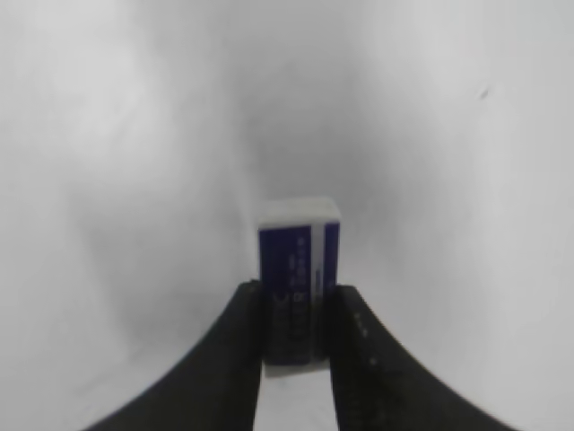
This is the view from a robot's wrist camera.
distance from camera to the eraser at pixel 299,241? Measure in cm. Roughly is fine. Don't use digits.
eleven centimetres

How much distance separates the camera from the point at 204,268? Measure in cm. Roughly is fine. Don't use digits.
sixteen centimetres

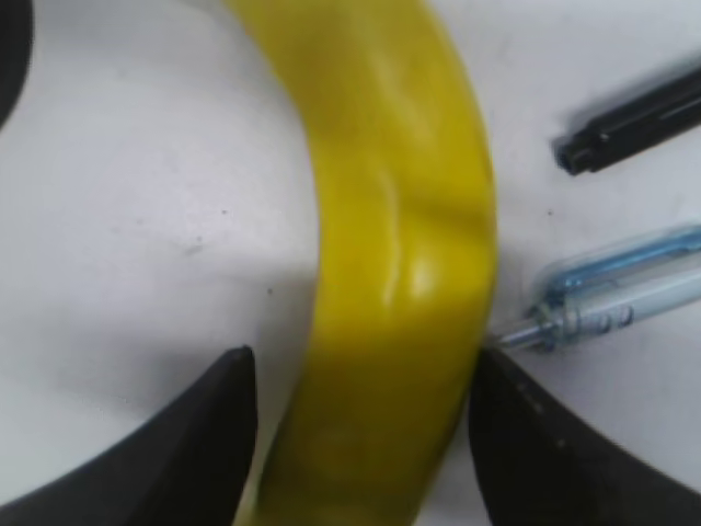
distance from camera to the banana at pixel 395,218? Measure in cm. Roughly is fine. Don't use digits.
ten centimetres

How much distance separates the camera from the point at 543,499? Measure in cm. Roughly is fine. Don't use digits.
eight centimetres

